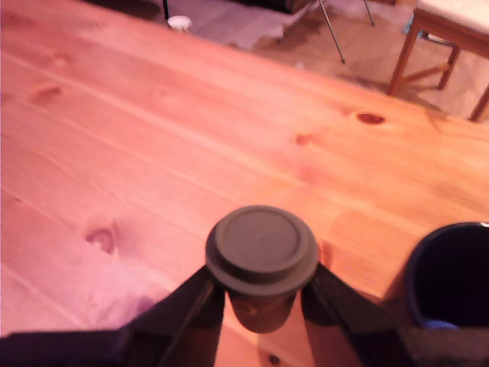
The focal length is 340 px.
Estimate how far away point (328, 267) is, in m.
0.251
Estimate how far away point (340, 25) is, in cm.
228.1
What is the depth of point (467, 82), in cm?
178.1
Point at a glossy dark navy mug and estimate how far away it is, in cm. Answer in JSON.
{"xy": [451, 276], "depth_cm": 18.3}
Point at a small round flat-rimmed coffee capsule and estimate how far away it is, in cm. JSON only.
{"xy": [261, 248], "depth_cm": 10.5}
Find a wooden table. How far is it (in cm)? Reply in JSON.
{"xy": [152, 138], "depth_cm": 34.5}
